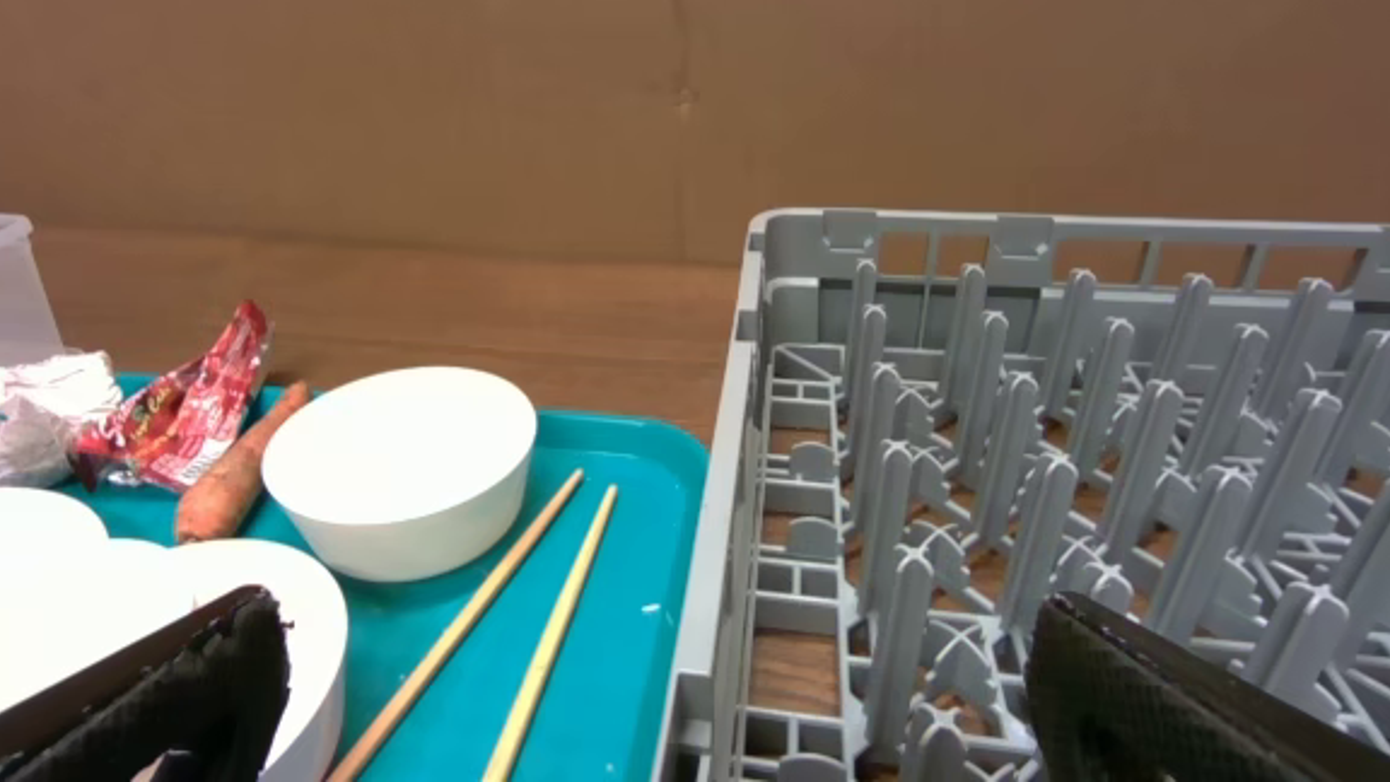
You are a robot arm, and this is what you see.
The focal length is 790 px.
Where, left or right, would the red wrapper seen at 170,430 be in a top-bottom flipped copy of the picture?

left

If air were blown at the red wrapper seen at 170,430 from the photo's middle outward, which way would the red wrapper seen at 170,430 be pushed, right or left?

left

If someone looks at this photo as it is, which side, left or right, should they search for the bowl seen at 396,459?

left

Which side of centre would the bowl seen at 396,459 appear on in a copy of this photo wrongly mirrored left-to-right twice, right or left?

left

